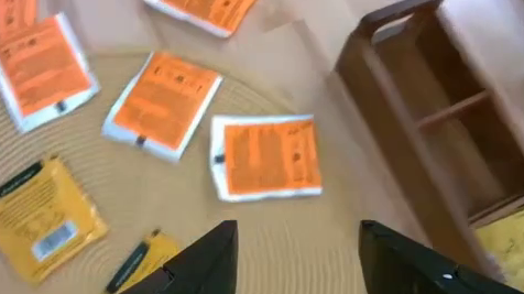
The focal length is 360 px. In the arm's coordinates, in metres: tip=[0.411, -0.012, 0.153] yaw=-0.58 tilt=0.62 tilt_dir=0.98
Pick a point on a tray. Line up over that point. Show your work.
Tray: pixel (460, 126)
Spot straight below the gripper: (284, 261)
Gap right in the image ~ 0.146 m
Gap up in the image ~ 0.109 m
Image right, in the arm's axes = (cos(yaw), sin(yaw)) = (cos(-0.58), sin(-0.58)) = (0.836, -0.548)
Image up, in the arm's axes = (-sin(yaw), cos(yaw)) = (0.548, 0.836)
Move = gap right * image right + gap up * image up = 0.146 * (0.836, -0.548) + 0.109 * (0.548, 0.836) = (0.182, 0.011) m
New position = tip + move = (0.411, -0.012) + (0.182, 0.011) = (0.593, -0.001) m
Length of the move = sqrt(0.182**2 + 0.011**2) = 0.182 m
Lined up to begin with (within 0.02 m)? 0.182 >= 0.02, so no
